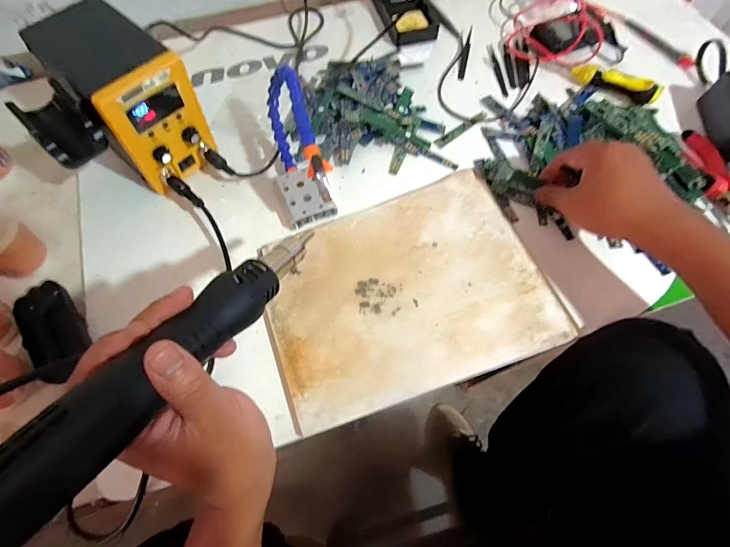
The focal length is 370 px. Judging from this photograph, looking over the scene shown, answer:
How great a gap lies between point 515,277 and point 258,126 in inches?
15.09

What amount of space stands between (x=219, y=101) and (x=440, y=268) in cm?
39.4

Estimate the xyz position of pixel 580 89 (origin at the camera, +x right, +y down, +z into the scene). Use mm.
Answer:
(308, -264, 566)

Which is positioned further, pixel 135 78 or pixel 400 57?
pixel 400 57

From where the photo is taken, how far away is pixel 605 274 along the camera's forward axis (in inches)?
17.28

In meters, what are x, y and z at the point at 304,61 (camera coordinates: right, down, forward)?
(-0.093, -0.319, 0.566)

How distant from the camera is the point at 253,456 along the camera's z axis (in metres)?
0.22

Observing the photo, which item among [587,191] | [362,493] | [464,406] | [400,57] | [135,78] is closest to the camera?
[135,78]

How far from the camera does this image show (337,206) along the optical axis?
45.0 centimetres

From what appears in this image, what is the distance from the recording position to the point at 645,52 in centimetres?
59.9

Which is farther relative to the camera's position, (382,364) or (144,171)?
(144,171)

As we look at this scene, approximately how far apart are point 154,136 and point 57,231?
0.17 meters

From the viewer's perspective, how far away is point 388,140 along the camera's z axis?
49.7 cm

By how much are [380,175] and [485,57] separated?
28.4 centimetres

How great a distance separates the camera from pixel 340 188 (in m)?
0.47

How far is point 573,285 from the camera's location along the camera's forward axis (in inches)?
17.18

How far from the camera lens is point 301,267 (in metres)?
0.40

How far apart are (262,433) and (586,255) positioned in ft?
1.34

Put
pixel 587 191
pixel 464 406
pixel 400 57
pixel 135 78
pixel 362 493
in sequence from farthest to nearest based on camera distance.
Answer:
pixel 464 406, pixel 362 493, pixel 400 57, pixel 587 191, pixel 135 78

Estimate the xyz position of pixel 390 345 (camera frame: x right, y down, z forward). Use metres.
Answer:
(0.025, 0.073, 0.374)

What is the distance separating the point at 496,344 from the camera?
0.38 m

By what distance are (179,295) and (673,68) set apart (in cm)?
75.1

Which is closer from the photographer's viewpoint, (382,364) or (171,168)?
(382,364)
